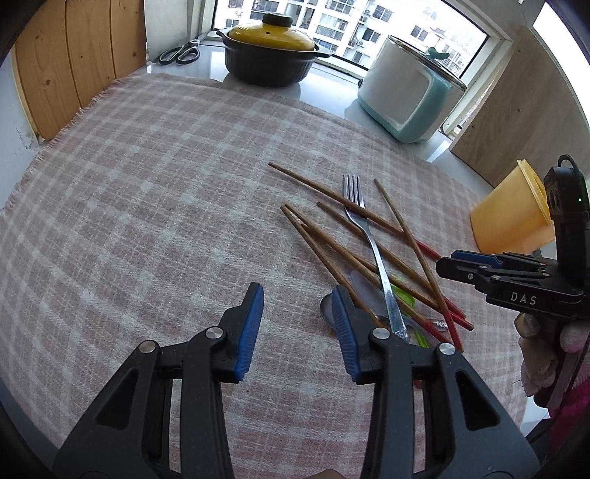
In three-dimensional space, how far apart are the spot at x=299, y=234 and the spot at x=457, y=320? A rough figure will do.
19 centimetres

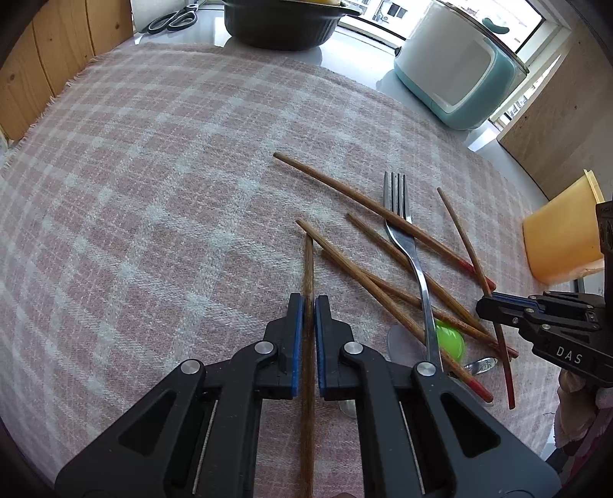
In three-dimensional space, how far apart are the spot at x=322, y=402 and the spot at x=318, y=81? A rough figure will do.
27 centimetres

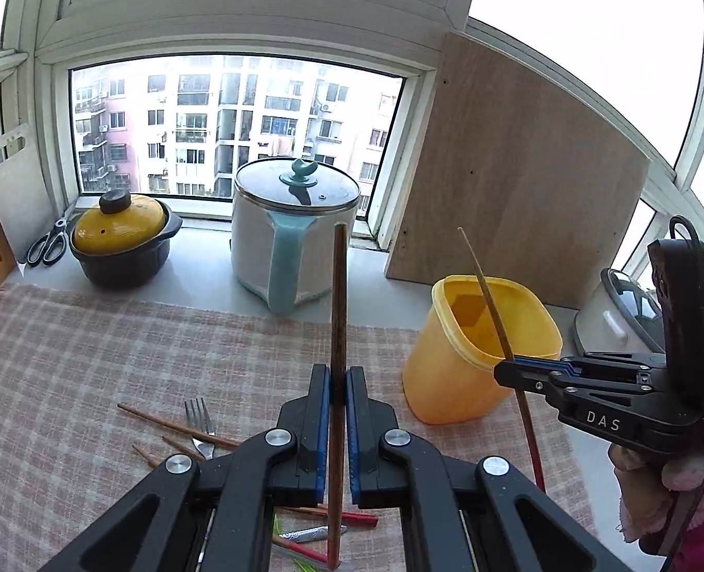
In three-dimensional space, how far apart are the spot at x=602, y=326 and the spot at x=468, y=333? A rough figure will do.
29 centimetres

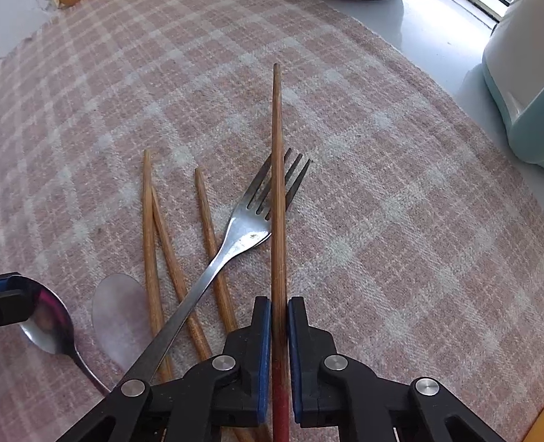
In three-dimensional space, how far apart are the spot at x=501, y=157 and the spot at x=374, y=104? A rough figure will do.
10 centimetres

